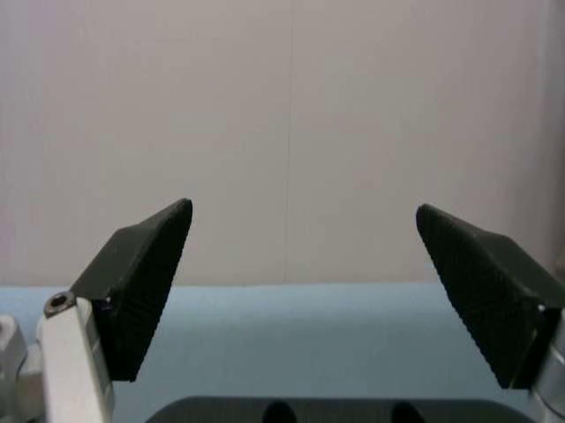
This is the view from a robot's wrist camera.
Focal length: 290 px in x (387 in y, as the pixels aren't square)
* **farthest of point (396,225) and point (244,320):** point (396,225)
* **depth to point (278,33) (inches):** 23.4
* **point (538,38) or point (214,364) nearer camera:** point (214,364)
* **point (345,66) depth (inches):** 23.3
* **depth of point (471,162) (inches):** 25.9
